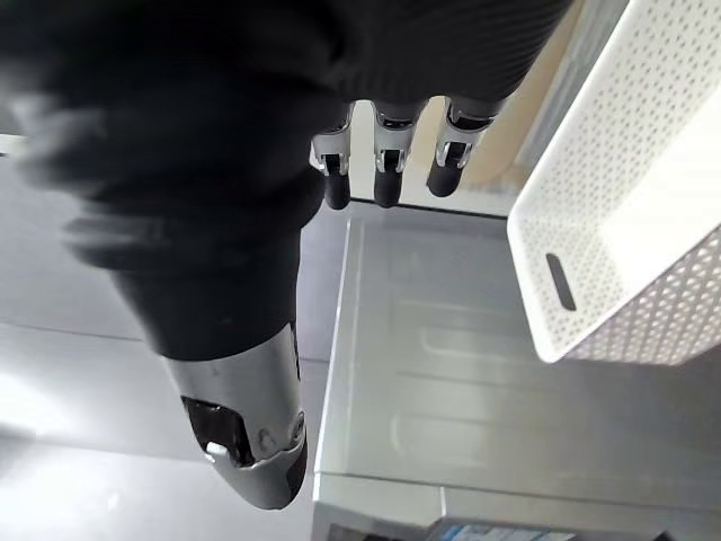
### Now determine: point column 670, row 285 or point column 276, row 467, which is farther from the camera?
Point column 670, row 285.

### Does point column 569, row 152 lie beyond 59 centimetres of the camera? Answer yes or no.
No.

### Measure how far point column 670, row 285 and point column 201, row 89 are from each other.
35.4 centimetres.

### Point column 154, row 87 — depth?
4.1 centimetres.

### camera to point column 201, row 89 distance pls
4.2 centimetres.

